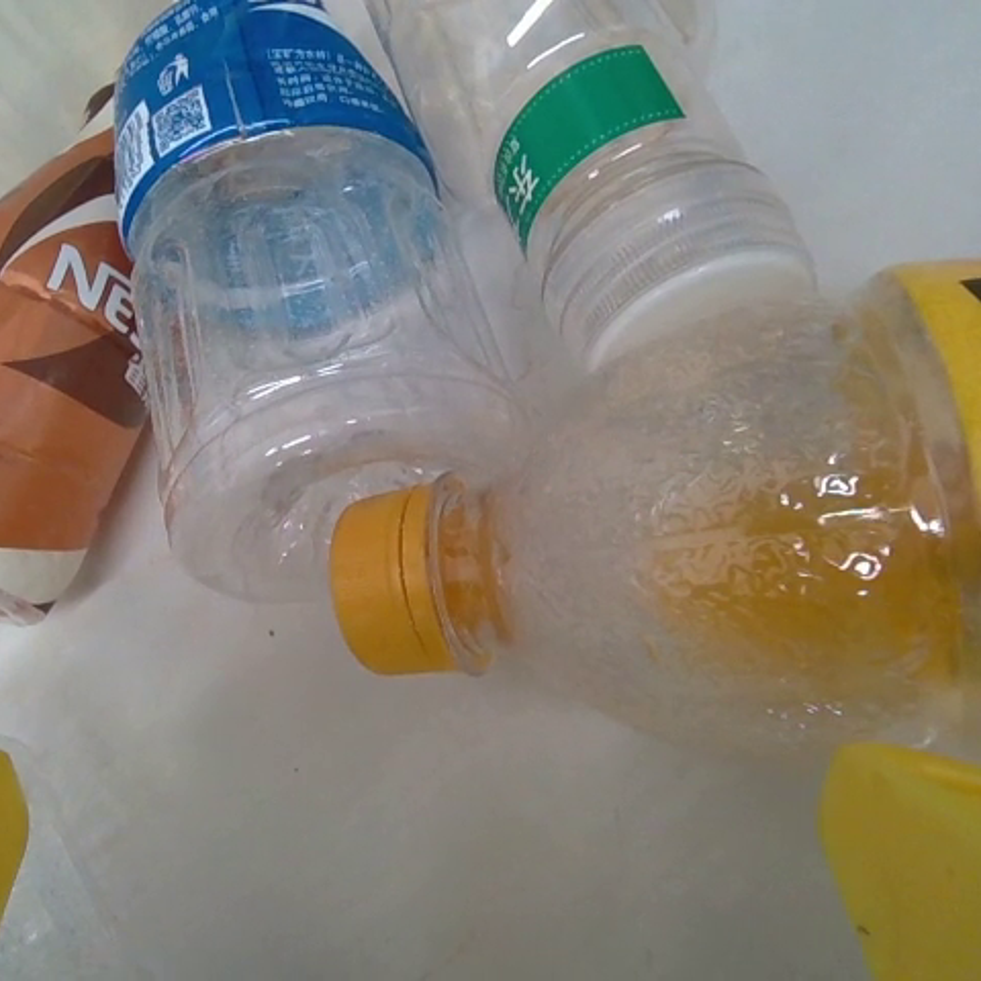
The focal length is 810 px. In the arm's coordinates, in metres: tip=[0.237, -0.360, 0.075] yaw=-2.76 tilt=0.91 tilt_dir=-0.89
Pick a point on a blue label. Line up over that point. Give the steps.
Blue label: pixel (221, 70)
Spot straight below the gripper: (537, 803)
Error right in the image: about -0.036 m
Error up in the image: about 0.129 m
Image right, in the arm's axes = (cos(yaw), sin(yaw)) = (cos(-2.76), sin(-2.76)) = (-0.928, -0.372)
Image up, in the arm's axes = (-sin(yaw), cos(yaw)) = (0.372, -0.928)
Move = error right * image right + error up * image up = -0.036 * (-0.928, -0.372) + 0.129 * (0.372, -0.928) = (0.081, -0.106) m
Target = tip + move = (0.237, -0.360) + (0.081, -0.106) = (0.318, -0.466) m
Distance to move = sqrt(0.081^2 + (-0.106)^2) = 0.133 m
Lined up before the move (within 0.02 m)? 0.133 >= 0.02, so no
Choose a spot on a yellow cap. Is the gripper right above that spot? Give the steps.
Yellow cap: pixel (389, 614)
Spot straight below the gripper: (537, 803)
Error right in the image: about -0.010 m
Error up in the image: about 0.024 m
Image right, in the arm's axes = (cos(yaw), sin(yaw)) = (cos(-2.76), sin(-2.76)) = (-0.928, -0.372)
Image up, in the arm's axes = (-sin(yaw), cos(yaw)) = (0.372, -0.928)
Move = error right * image right + error up * image up = -0.010 * (-0.928, -0.372) + 0.024 * (0.372, -0.928) = (0.018, -0.019) m
Target = tip + move = (0.237, -0.360) + (0.018, -0.019) = (0.255, -0.379) m
Distance to move = sqrt(0.018^2 + (-0.019)^2) = 0.026 m
Lined up (within 0.02 m)? 0.026 >= 0.02, so no
